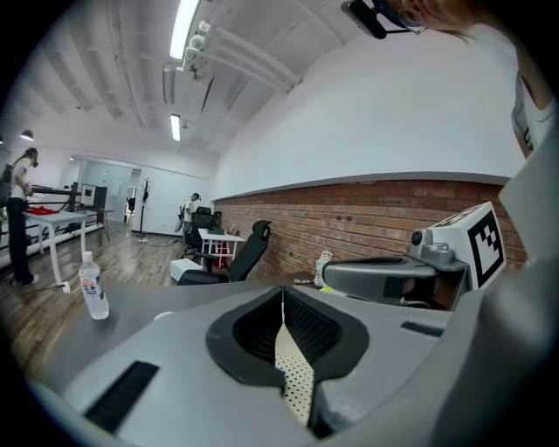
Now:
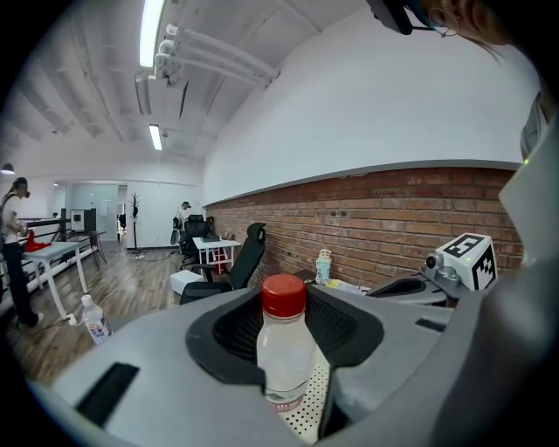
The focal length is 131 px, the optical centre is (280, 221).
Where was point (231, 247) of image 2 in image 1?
[235, 242]
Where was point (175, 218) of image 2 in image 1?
[184, 208]
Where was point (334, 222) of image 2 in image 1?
[339, 226]
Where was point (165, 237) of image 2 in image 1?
[171, 225]
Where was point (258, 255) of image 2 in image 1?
[260, 251]
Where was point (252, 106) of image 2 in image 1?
[272, 109]
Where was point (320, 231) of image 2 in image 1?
[324, 234]
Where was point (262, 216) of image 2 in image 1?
[269, 214]
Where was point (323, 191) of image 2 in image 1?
[331, 195]
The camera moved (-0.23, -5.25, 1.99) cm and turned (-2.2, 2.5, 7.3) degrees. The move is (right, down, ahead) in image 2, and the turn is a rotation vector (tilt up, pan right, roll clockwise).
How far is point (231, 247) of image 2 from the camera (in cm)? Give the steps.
Same point in image 1: (235, 242)
Lens distortion: small
Corrected for the turn = (235, 242) rotated by (2.2, -2.5, -7.3) degrees = (232, 243)
Parallax in y = 243 - 247 = -4 px, too small to triangulate
Depth ≈ 181.5 cm
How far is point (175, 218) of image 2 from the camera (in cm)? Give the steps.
Same point in image 1: (184, 208)
Lens distortion: too large to triangulate
Depth ≈ 324.7 cm
